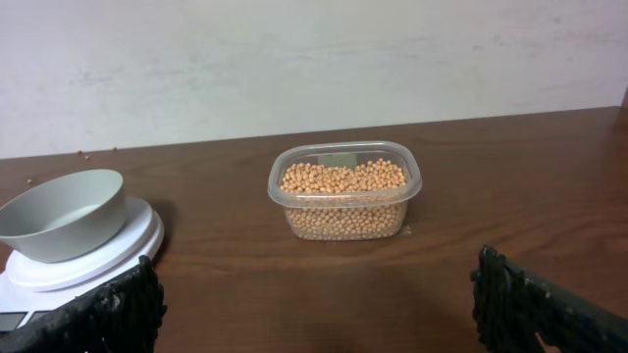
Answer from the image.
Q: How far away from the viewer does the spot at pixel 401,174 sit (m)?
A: It's roughly 0.349 metres from the lens.
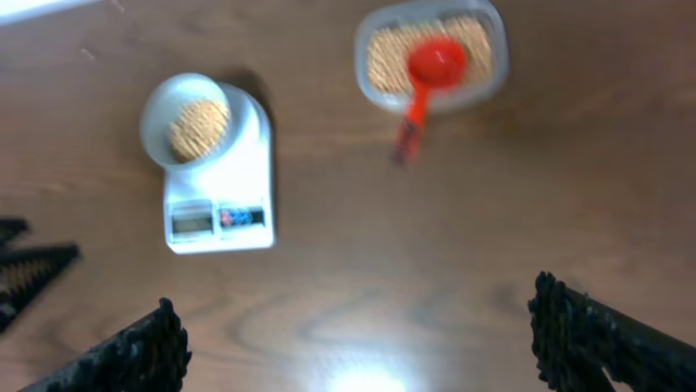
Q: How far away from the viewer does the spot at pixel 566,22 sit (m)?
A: It's roughly 0.433 metres from the lens.
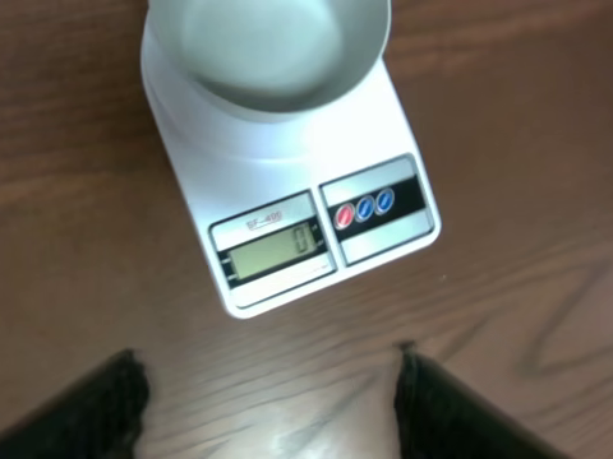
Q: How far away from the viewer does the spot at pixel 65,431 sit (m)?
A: It's roughly 0.057 metres from the lens.
